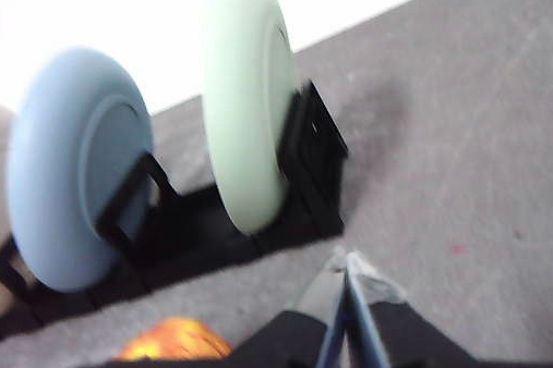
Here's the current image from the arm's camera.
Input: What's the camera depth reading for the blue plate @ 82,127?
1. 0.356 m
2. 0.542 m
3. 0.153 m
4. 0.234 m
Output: 1
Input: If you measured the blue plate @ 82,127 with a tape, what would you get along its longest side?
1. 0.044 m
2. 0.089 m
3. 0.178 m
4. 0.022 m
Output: 3
